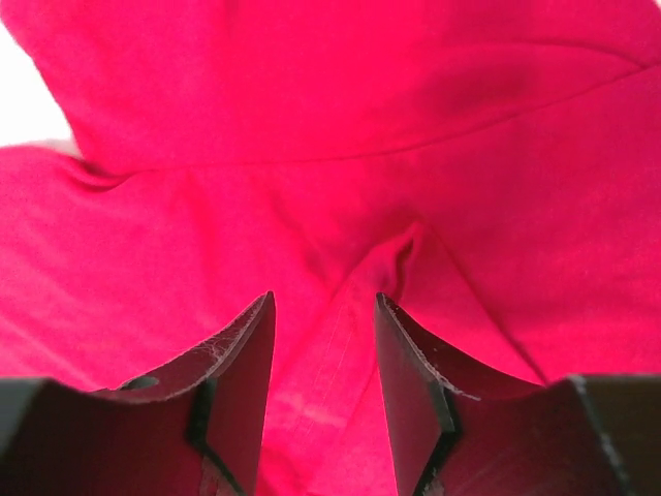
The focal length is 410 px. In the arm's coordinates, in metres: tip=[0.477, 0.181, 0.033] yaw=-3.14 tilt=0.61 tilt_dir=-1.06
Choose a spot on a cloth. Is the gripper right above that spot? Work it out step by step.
Cloth: pixel (448, 155)
Spot straight below the gripper: (337, 286)
Error right in the image ≈ 0.038 m
Error up in the image ≈ 0.053 m
Image right, in the arm's axes = (cos(yaw), sin(yaw)) = (cos(-3.14), sin(-3.14)) = (-1.000, -0.002)
Image up, in the arm's axes = (-sin(yaw), cos(yaw)) = (0.002, -1.000)
Move = error right × image right + error up × image up = 0.038 × (-1.000, -0.002) + 0.053 × (0.002, -1.000) = (-0.038, -0.053) m
Goal = tip + move = (0.477, 0.181) + (-0.038, -0.053) = (0.439, 0.128) m
Length of the move = √((-0.038)² + (-0.053)²) = 0.065 m
Lined up (within 0.02 m)? 0.065 ≥ 0.02, so no
